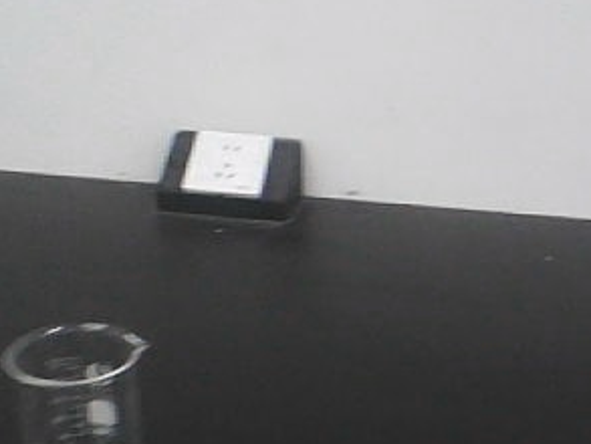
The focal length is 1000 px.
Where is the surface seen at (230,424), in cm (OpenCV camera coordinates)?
(-4.4, 14.0, 68.7)

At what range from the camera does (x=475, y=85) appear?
3.480 feet

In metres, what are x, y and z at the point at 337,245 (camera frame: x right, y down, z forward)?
(0.043, 0.023, 1.003)

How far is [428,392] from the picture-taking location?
0.728m

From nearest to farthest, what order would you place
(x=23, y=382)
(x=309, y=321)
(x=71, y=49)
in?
(x=23, y=382)
(x=309, y=321)
(x=71, y=49)

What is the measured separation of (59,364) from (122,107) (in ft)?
1.864

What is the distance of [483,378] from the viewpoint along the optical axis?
748 millimetres

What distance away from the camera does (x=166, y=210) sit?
108.7 centimetres

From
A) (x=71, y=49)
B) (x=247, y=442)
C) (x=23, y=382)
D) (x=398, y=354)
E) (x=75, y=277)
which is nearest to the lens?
(x=23, y=382)

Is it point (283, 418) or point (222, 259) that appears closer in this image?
point (283, 418)

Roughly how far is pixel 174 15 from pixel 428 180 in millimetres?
328

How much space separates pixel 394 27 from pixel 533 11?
0.476ft

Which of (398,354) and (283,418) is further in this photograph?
(398,354)

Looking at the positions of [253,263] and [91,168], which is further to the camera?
[91,168]

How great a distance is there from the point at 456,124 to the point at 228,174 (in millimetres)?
253

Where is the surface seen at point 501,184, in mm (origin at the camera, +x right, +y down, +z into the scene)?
(230, -42, 1096)

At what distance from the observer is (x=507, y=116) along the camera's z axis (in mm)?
1066

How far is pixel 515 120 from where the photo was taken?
106.6cm

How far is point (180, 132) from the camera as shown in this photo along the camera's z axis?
113.0 cm

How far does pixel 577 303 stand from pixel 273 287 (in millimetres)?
276

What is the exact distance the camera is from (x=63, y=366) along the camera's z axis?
2.054 feet

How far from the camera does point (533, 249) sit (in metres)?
0.994

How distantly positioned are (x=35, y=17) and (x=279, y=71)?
0.891 ft
